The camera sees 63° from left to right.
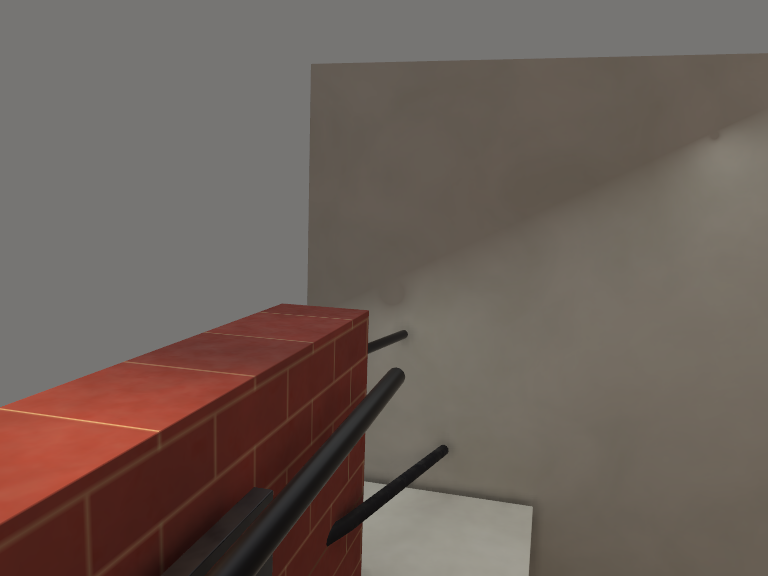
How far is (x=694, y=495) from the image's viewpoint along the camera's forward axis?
1921mm

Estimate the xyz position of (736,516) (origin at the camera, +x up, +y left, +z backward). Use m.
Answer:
(-0.690, -1.065, -1.897)

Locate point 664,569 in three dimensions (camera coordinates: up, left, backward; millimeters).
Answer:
(-884, -881, -1972)

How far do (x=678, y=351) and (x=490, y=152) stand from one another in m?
0.825

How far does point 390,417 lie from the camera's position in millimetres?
2142

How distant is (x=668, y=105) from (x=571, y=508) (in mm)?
1271

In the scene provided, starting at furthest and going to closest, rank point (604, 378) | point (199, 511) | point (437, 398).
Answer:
point (437, 398), point (604, 378), point (199, 511)

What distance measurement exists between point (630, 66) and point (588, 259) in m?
0.569

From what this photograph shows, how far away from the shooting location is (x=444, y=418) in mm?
2094

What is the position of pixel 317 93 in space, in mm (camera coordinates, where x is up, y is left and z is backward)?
(639, 218, -2063)

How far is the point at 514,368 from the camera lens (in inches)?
79.22

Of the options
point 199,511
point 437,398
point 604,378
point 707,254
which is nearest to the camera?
point 199,511

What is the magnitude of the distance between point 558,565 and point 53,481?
186.5 centimetres

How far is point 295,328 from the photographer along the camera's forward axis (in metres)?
1.292

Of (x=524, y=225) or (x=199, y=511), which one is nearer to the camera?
(x=199, y=511)

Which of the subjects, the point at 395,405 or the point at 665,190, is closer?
the point at 665,190

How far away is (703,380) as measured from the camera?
187.2 cm

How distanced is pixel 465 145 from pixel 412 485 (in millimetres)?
1150

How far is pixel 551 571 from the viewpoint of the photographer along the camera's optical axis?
2.067 metres

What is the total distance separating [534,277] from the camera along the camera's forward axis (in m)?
1.960

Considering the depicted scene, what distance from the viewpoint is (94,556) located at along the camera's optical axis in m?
0.620

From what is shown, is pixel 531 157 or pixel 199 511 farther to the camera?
pixel 531 157

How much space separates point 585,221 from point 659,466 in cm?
79.0
